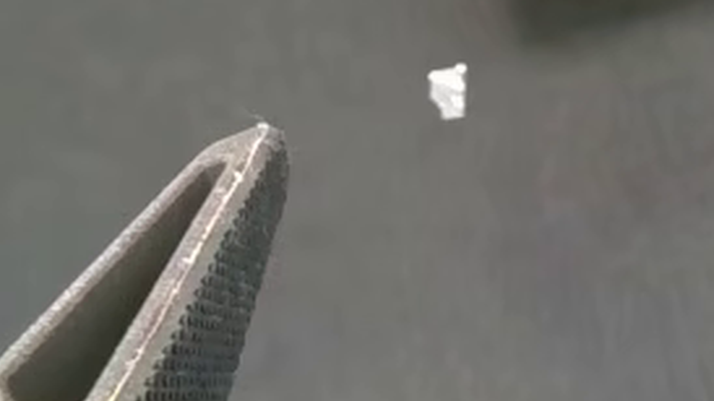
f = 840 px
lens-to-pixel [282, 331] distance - 42 centimetres
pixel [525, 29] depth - 43 centimetres
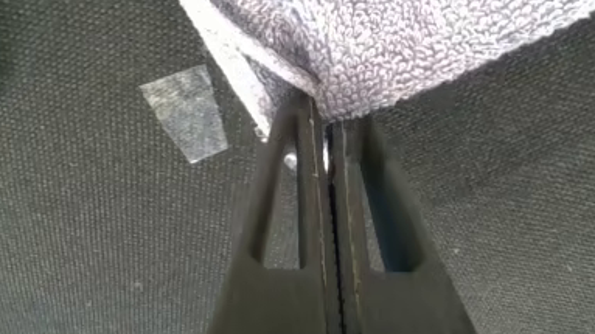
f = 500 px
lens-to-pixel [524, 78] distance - 13 centimetres
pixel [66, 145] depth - 15 centimetres
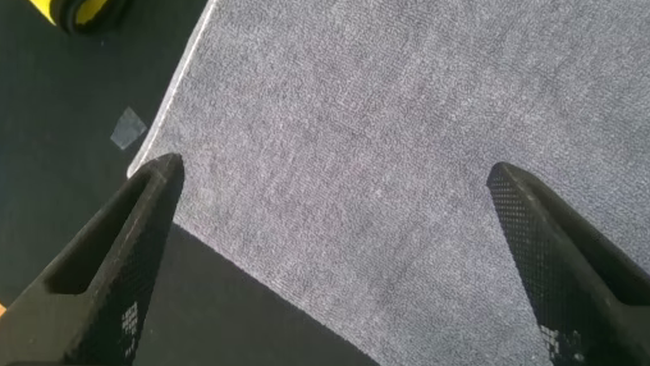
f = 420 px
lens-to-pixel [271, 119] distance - 24 centimetres
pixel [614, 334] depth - 7 centimetres
